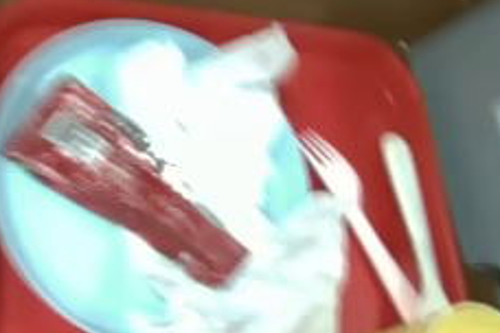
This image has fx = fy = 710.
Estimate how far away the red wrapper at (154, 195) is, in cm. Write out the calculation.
Actual span ≈ 13.2 cm
Opposite edges: (33, 112), (244, 257)
Span in the image = √((244 - 33)² + (257 - 112)²) = 256 px
Distance = focal length · actual span / span in the image = 710 · 13.2 / 256 = 36.6 cm
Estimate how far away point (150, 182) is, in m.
0.37
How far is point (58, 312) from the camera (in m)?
0.36
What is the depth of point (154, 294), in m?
0.38
